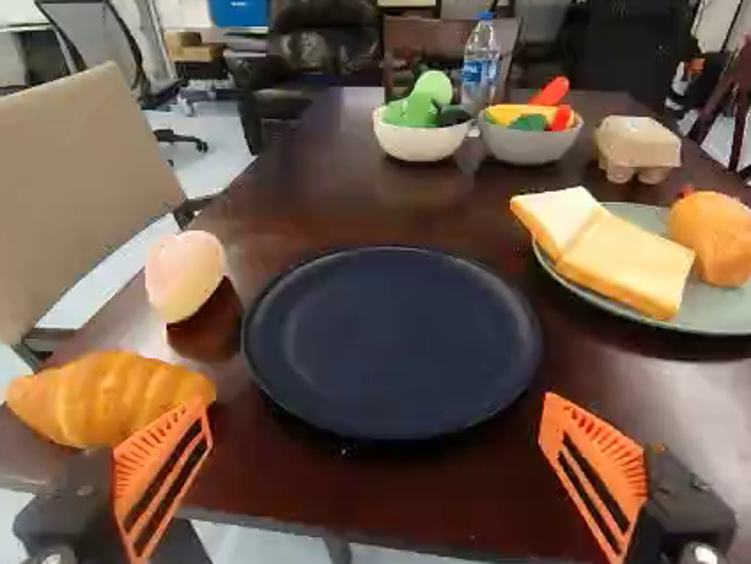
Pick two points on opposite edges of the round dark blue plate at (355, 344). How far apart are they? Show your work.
True size ≈ 24.3 cm
Edge pixels: (245, 344), (539, 344)
Size in pixels = 539 − 245 = 294 px
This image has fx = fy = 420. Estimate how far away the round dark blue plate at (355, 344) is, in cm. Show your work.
Distance from the camera = focal length × true size ÷ size in pixels = 420 × 24.3 ÷ 294 = 34.7 cm
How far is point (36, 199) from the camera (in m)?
0.58
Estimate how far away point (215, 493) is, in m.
0.27
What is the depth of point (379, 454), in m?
0.29
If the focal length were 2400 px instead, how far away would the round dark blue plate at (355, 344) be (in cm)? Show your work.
Distance from the camera = focal length × true size ÷ size in pixels = 2400 × 24.3 ÷ 294 = 198.4 cm
